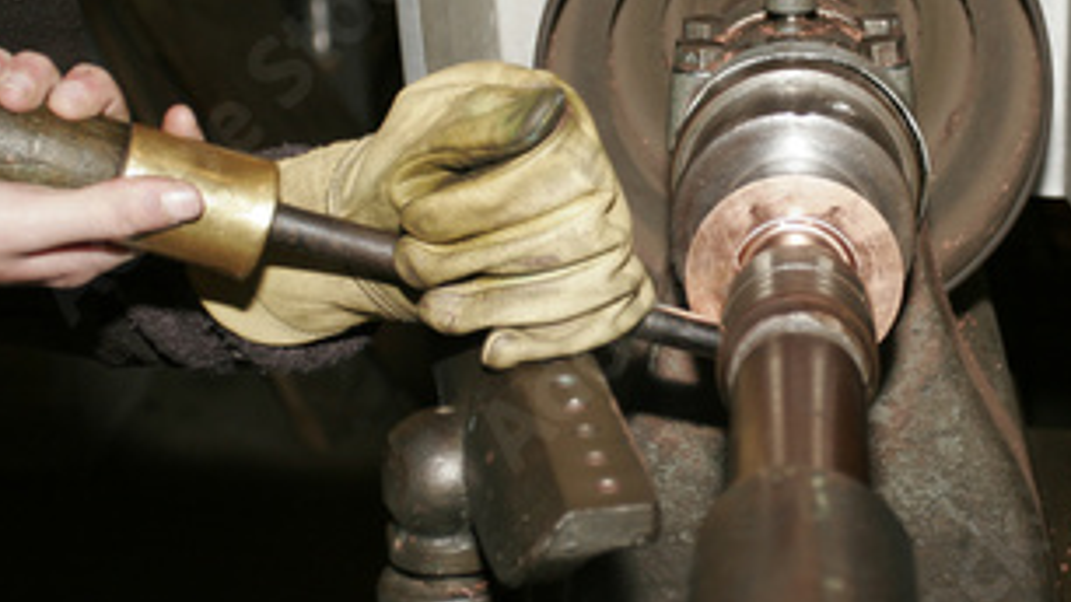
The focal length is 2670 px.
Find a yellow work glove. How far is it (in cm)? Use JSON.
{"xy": [463, 225], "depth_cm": 103.9}
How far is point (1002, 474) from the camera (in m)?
1.162
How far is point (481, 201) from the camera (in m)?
1.036
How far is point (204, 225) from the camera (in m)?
1.022
